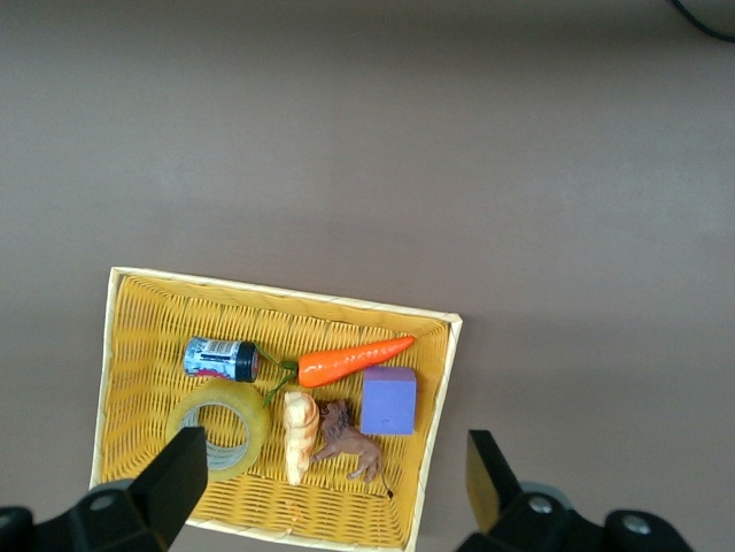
For the log: distance between the tape @ column 227, row 462 and the toy carrot @ column 317, row 368?
=> 15.9 cm
How wide does the purple block @ column 388, row 388 measure?
=> 5.7 cm
Let me know the depth of the toy carrot @ column 317, row 368.
=> 51.8 cm
distance from camera to the purple block @ column 388, row 388?
=> 49.2 cm
Checking: how far is the yellow wicker basket @ column 156, row 309 from the purple block @ column 388, row 388?
=> 30.0 cm
